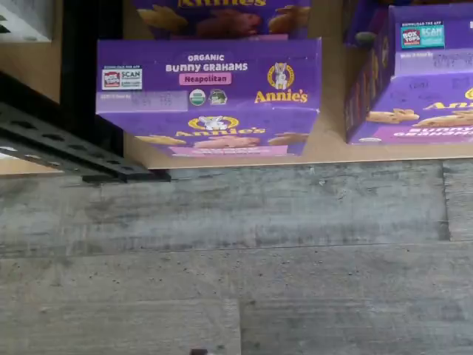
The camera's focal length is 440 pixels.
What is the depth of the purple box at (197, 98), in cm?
26.8
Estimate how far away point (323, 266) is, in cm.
51.3
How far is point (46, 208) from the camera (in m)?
0.557
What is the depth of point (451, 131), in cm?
38.9
